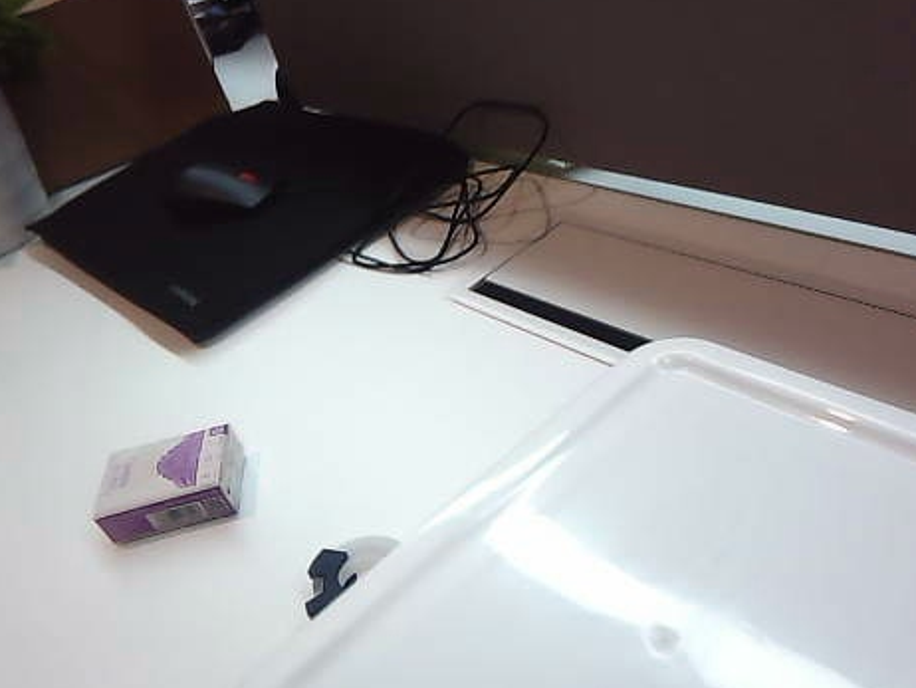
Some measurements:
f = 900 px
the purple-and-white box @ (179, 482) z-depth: 496 mm
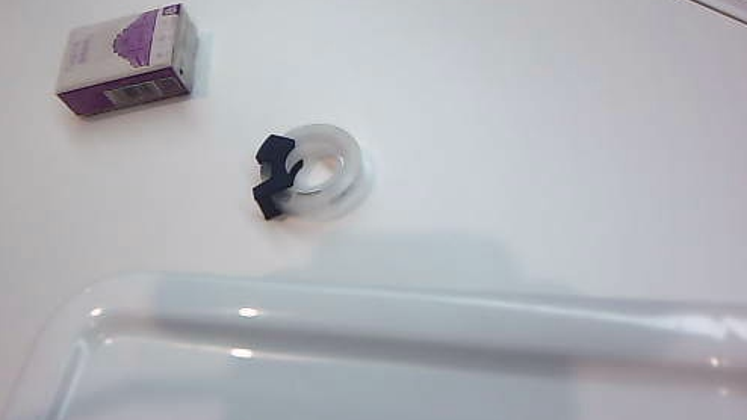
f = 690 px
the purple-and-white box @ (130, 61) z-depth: 390 mm
